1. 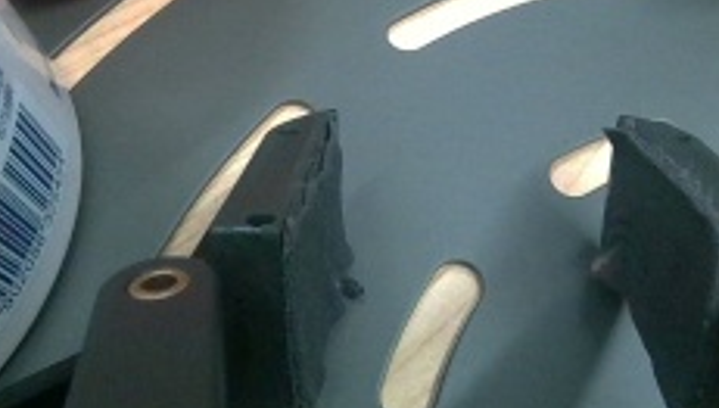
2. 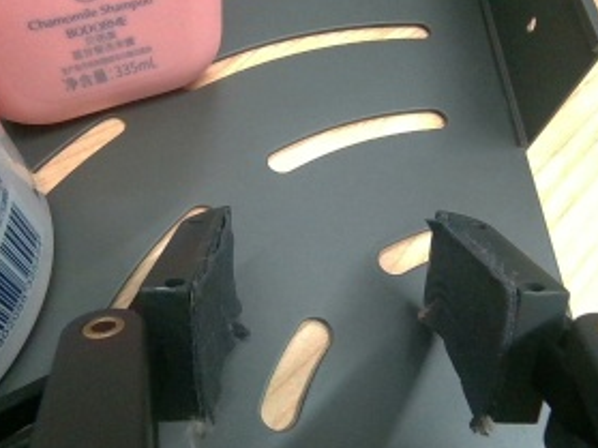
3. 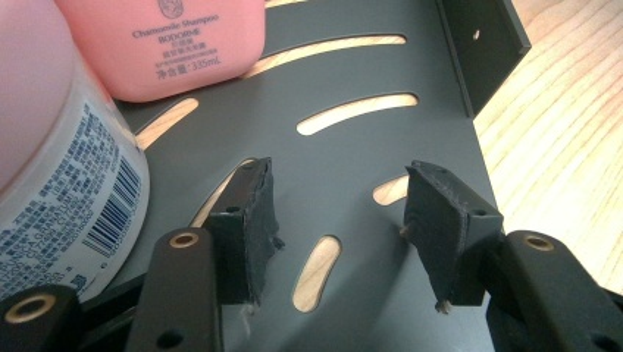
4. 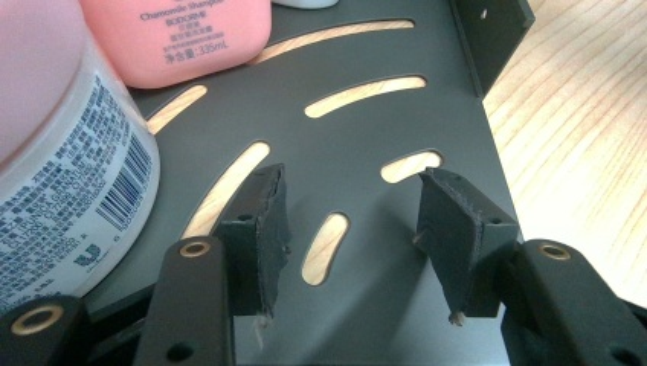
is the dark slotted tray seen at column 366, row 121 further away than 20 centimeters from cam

No

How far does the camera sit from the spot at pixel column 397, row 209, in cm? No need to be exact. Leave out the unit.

11

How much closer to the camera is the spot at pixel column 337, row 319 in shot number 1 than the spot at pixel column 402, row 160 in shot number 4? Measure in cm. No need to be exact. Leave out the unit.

2

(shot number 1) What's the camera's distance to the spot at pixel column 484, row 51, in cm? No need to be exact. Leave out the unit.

12

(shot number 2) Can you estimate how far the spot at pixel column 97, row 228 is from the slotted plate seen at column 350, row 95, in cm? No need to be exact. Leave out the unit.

8

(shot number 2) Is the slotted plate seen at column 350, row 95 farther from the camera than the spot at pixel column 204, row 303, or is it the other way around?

slotted plate seen at column 350, row 95

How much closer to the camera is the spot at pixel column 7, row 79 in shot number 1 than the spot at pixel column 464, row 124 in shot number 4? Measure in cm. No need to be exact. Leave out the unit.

5

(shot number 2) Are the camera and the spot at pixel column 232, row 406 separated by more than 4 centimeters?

Yes

